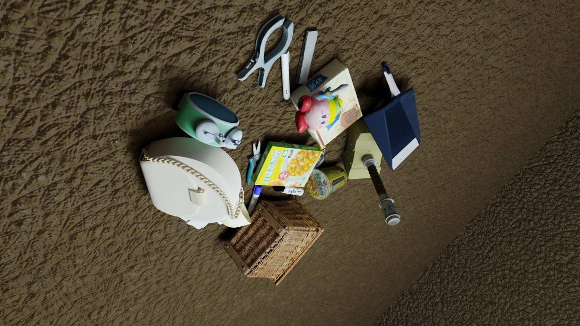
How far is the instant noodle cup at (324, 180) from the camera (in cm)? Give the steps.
Endpoints: (308, 192), (341, 168)
Physical size: about 13.0 cm
Apparent size = sqrt((341 - 308)^2 + (192 - 168)^2) = 41 px
Focal length: about 420 px
Distance = focal length * physical size / apparent size = 420 * 13.0 / 41 = 133.2 cm
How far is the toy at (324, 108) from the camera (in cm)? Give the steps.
Endpoints: (297, 131), (347, 84)
Physical size: about 16.6 cm
Apparent size = sqrt((347 - 297)^2 + (131 - 84)^2) = 69 px
Distance = focal length * physical size / apparent size = 420 * 16.6 / 69 = 101.0 cm
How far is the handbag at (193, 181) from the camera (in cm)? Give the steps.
Endpoints: (144, 181), (241, 181)
Physical size: about 21.5 cm
Apparent size = 241 - 144 = 97 px
Distance = focal length * physical size / apparent size = 420 * 21.5 / 97 = 93.1 cm
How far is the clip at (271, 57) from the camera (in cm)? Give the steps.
Endpoints: (278, 14), (244, 79)
Physical size: about 15.7 cm
Apparent size = sqrt((278 - 244)^2 + (79 - 14)^2) = 73 px
Distance = focal length * physical size / apparent size = 420 * 15.7 / 73 = 90.3 cm
